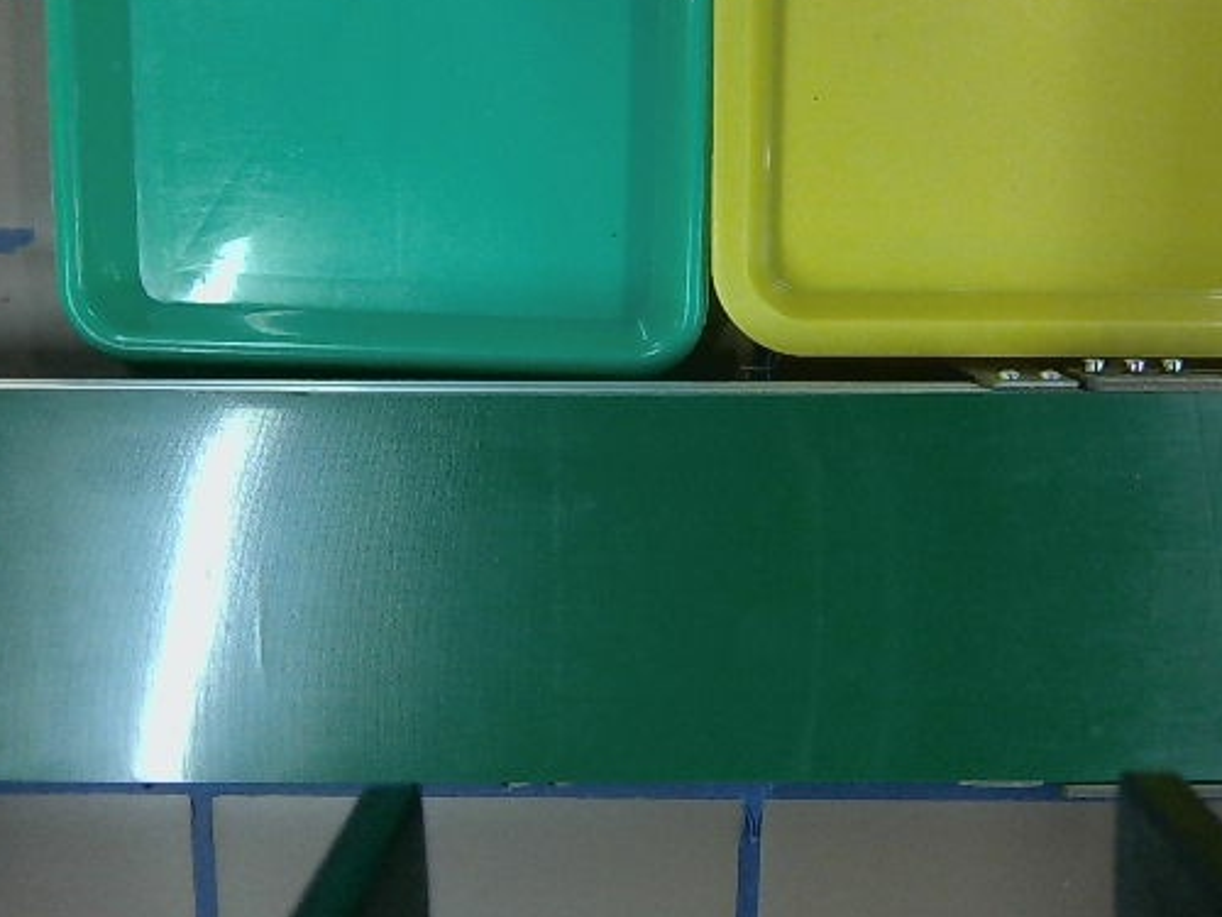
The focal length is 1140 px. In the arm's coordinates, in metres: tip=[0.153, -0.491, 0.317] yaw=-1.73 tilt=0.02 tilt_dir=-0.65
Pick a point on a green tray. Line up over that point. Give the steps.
Green tray: pixel (384, 52)
Going straight down, the gripper lands at: (709, 486)
Gap right in the picture ≈ -0.123 m
Gap up in the picture ≈ 0.167 m
Picture right, in the arm's axes = (cos(yaw), sin(yaw)) = (cos(-1.73), sin(-1.73)) = (-0.159, -0.987)
Picture up, in the arm's axes = (-sin(yaw), cos(yaw)) = (0.987, -0.159)
Move = gap right × picture right + gap up × picture up = -0.123 × (-0.159, -0.987) + 0.167 × (0.987, -0.159) = (0.184, 0.095) m
Goal = tip + move = (0.153, -0.491) + (0.184, 0.095) = (0.337, -0.396) m
Distance to move = √(0.184² + 0.095²) = 0.207 m
Already lined up (within 0.02 m)? 0.207 ≥ 0.02, so no
